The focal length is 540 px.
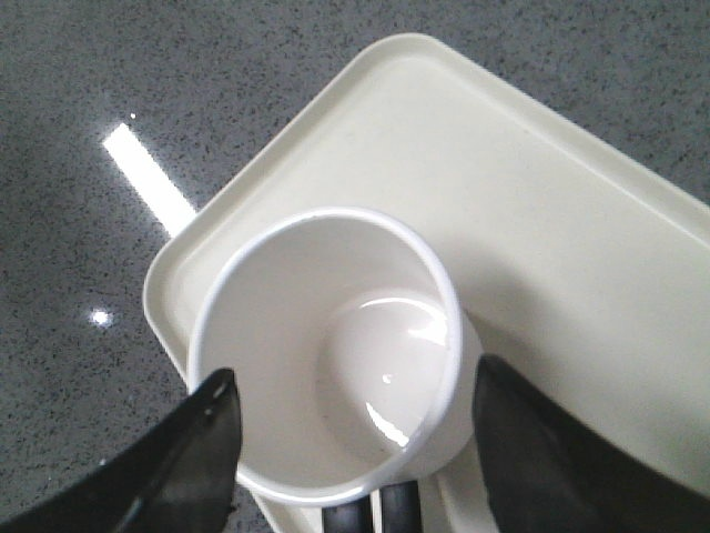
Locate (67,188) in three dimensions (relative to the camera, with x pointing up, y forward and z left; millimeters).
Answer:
(46, 385, 199)

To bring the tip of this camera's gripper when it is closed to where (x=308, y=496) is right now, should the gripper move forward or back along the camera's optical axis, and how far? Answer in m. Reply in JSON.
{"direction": "forward", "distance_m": 0.043}

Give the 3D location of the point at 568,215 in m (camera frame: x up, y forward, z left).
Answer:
(0.017, 0.249, -0.098)

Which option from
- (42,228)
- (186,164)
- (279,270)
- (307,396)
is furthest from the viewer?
(42,228)

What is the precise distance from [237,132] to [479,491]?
0.245 metres

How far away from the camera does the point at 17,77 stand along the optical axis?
457 millimetres

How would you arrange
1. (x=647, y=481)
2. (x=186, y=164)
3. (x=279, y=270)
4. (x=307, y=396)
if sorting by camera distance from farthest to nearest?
(x=186, y=164), (x=307, y=396), (x=279, y=270), (x=647, y=481)

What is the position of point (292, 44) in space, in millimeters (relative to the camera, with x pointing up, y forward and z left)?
(135, 356, 38)

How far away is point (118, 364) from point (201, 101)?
0.580ft

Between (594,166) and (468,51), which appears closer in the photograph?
(594,166)

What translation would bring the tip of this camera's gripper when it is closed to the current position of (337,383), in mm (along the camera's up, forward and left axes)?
(-29, 139, 9)

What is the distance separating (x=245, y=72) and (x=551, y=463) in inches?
13.28

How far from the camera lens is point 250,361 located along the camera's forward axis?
213 millimetres

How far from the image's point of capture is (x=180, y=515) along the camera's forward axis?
0.254ft

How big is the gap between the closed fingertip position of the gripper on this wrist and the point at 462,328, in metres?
0.056

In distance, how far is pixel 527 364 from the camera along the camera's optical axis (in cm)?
23.2

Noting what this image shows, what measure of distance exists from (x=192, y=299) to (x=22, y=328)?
12.9 cm

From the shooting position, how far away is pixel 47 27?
46.8cm

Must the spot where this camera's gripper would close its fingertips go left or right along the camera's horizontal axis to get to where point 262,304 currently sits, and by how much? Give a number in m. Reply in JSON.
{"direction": "left", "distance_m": 0.038}

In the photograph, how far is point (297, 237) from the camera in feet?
0.660

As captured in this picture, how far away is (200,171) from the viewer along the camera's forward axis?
34.5 cm

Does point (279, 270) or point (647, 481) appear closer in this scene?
point (647, 481)

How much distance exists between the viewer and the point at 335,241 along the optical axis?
0.686 ft

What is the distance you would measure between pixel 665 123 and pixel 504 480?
21.7 centimetres

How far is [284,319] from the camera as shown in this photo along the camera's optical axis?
232mm

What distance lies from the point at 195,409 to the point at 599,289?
0.630 ft
